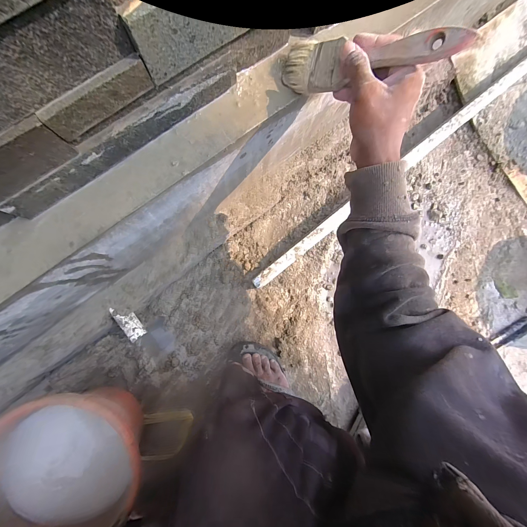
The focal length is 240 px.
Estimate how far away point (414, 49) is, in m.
0.25
